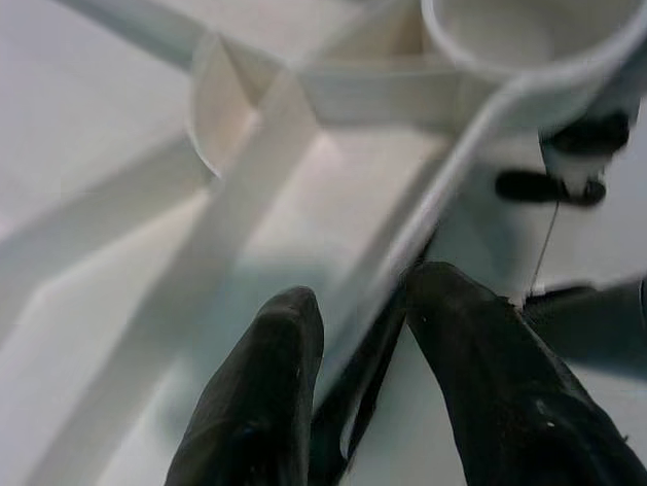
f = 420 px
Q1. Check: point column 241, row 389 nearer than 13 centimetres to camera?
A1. yes

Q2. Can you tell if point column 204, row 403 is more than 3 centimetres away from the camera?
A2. yes

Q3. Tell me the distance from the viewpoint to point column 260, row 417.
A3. approx. 5.9 centimetres

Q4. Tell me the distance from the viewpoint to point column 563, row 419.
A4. approx. 5.5 centimetres

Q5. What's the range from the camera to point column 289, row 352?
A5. approx. 6.9 centimetres

